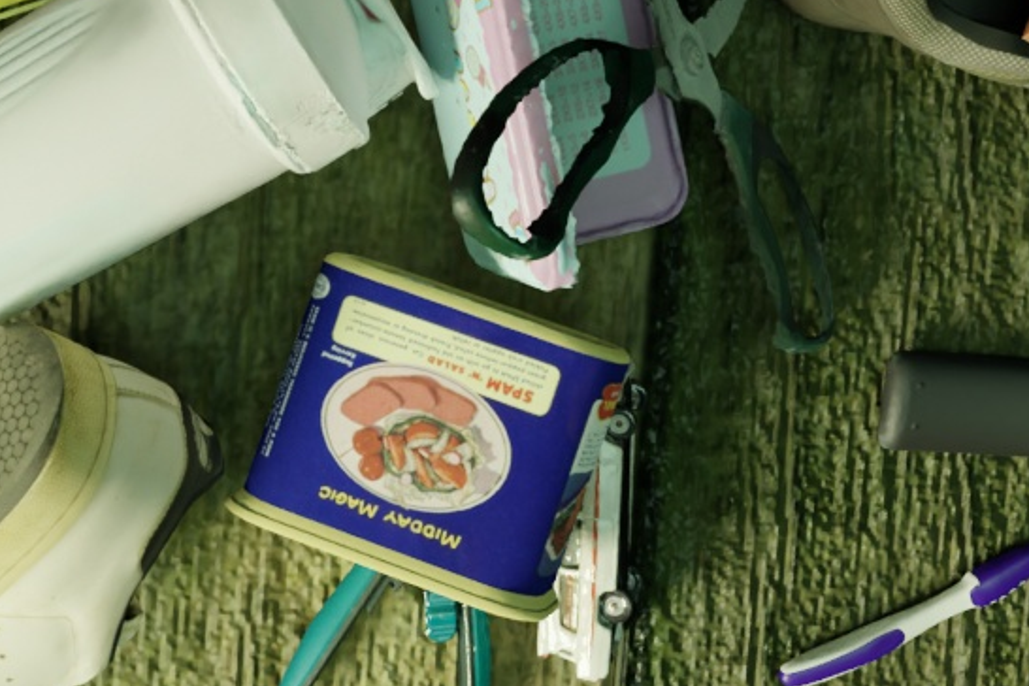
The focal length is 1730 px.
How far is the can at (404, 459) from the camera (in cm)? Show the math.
Opposite edges: (287, 364), (593, 477)
Actual size ≈ 11.1 cm
Apparent size = √((593 - 287)² + (477 - 364)²) = 326 px
Depth = focal length × actual size / apparent size = 1730 × 11.1 / 326 = 58.9 cm
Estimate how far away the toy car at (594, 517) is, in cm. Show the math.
Opposite edges: (636, 385), (553, 657)
Actual size ≈ 10.5 cm
Apparent size = √((636 - 553)² + (657 - 385)²) = 284 px
Depth = focal length × actual size / apparent size = 1730 × 10.5 / 284 = 64.0 cm
